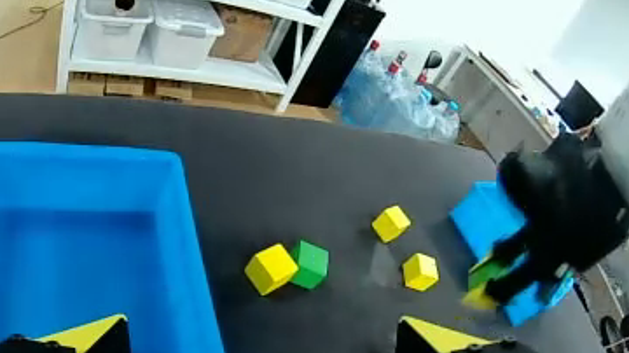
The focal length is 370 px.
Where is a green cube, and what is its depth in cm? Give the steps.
Pixel: (311, 259)
Endpoints: (310, 243), (310, 289)
Apparent span = 289 - 243 = 46 px
Physical span ≈ 4.3 cm
Distance from the camera = focal length * physical span / apparent span = 370 * 4.3 / 46 = 34.6 cm
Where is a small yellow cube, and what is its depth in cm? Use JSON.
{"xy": [421, 271], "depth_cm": 38.2}
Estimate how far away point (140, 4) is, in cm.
124.9
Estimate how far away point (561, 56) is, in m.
2.462
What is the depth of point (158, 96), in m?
1.595
